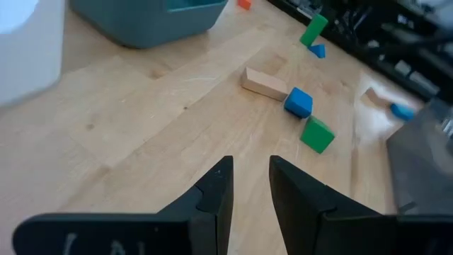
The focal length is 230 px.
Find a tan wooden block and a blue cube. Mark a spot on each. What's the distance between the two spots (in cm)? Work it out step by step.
Tan wooden block: pixel (260, 82), depth: about 28.9 cm
Blue cube: pixel (299, 100), depth: about 28.8 cm
Gap in the image plane: about 5.5 cm
Depth gap = 28.9 - 28.8 = 0.1 cm
Distance = sqrt(gap in the image plane^2 + depth gap^2) = sqrt(5.5^2 + 0.1^2) = 5.5 cm
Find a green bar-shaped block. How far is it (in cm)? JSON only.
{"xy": [318, 23], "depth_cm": 48.1}
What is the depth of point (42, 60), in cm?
15.6
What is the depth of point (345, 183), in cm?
25.0
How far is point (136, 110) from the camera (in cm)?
19.7
